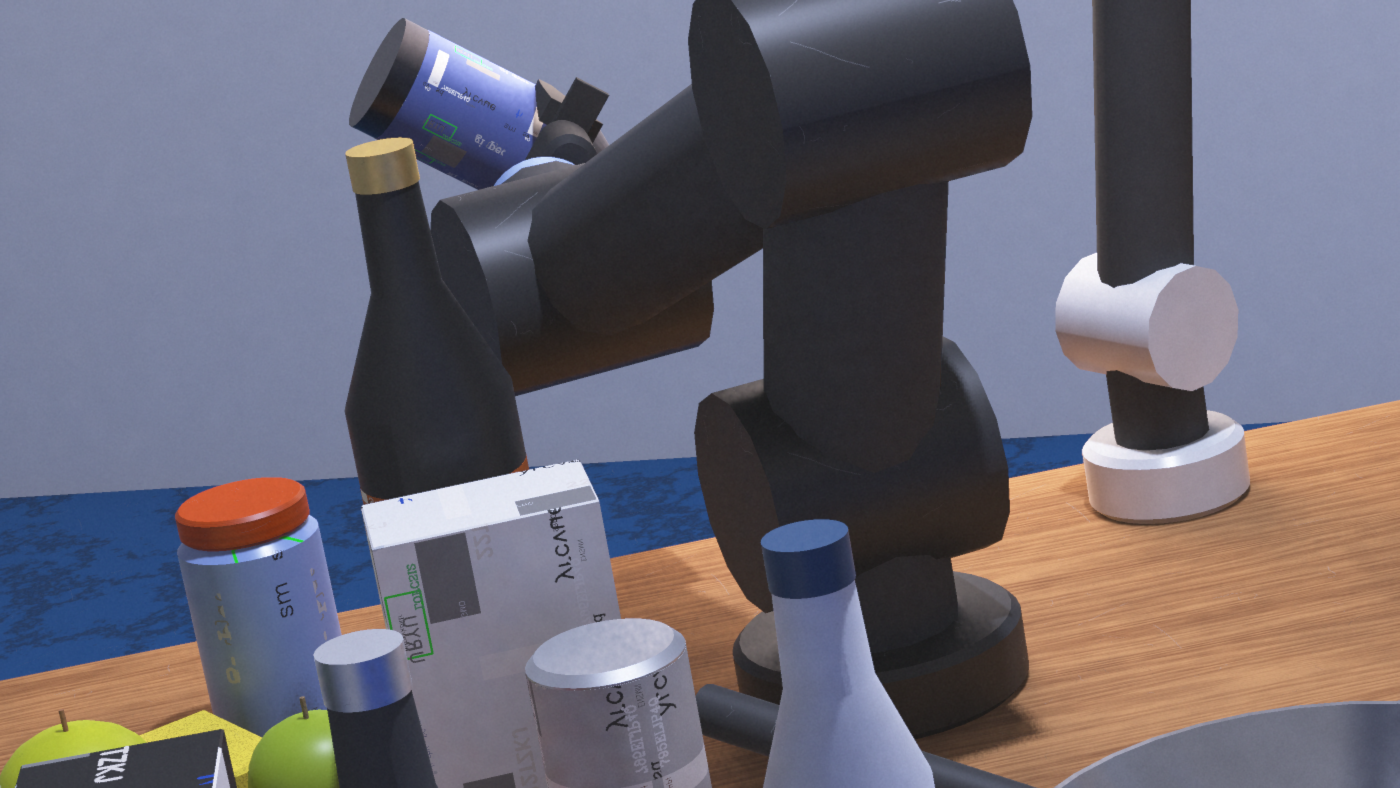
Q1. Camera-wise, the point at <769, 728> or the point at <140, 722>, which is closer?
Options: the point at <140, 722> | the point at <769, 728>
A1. the point at <769, 728>

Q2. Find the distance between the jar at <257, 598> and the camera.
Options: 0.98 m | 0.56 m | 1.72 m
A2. 1.72 m

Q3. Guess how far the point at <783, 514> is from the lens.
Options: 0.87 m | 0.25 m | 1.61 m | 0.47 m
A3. 1.61 m

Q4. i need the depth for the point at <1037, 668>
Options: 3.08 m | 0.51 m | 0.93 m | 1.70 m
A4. 1.70 m

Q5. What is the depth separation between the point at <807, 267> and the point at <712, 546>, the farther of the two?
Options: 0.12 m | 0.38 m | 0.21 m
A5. 0.38 m

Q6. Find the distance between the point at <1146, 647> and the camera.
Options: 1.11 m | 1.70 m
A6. 1.70 m

